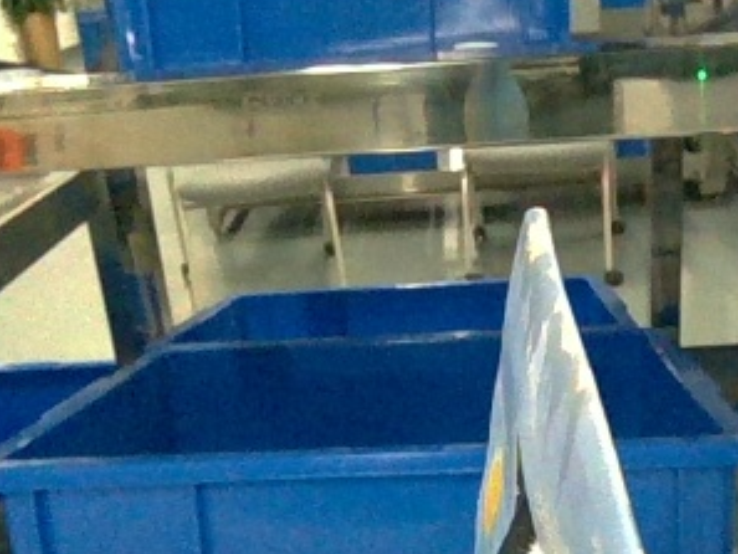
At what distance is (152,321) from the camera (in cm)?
127.8

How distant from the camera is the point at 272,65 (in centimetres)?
48.6

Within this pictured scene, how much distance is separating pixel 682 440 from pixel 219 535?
0.283m

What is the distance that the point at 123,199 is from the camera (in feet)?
4.058

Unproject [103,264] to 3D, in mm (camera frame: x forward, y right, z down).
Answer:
(1296, -334, -15)

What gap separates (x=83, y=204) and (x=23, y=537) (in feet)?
2.134

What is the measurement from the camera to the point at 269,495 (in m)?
0.601

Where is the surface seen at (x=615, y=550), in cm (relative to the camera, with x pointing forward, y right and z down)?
(8.0, 2.0, 2.3)

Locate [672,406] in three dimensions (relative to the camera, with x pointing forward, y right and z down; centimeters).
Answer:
(72.0, 22.4, 9.6)

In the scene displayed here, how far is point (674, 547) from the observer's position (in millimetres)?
585

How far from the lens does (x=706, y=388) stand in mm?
675

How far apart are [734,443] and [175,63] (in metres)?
0.476

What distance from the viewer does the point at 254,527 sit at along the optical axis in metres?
0.606

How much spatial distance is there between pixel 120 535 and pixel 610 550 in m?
0.579

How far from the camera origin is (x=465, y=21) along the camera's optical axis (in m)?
0.716

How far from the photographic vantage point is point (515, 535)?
83 mm
